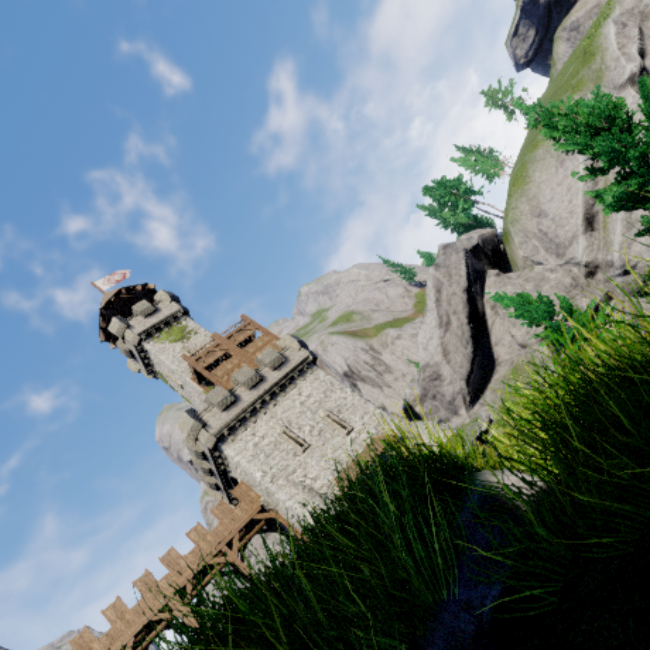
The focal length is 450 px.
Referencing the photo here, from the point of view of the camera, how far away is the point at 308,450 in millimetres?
30835

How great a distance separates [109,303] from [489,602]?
48.9 m

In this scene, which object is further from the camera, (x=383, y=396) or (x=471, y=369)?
(x=383, y=396)

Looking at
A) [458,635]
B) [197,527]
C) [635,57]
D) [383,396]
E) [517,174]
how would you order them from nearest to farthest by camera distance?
[458,635] → [197,527] → [635,57] → [517,174] → [383,396]

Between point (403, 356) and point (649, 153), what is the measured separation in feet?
165

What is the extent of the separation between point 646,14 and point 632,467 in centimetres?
5132

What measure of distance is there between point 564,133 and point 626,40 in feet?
106

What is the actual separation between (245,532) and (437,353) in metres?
21.3

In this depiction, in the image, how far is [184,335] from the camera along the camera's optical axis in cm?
4329

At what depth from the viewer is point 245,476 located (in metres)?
31.4

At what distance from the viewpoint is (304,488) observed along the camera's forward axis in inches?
1132

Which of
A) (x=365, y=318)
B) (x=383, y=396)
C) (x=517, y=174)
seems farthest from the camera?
(x=365, y=318)

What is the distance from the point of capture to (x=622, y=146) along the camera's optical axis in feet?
40.1

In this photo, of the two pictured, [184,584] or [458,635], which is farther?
[184,584]

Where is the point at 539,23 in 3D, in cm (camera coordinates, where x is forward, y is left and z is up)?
(7419, -3419, 4750)

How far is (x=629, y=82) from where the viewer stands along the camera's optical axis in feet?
114

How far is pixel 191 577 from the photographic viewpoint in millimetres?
27916

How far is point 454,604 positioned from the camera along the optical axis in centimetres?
215

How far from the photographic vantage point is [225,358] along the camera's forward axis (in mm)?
39923

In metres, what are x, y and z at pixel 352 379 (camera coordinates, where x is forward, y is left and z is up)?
(64.84, -4.04, -8.17)

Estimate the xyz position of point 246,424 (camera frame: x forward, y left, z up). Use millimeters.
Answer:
(32416, 5595, -7310)

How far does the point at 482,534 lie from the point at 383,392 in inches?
2352
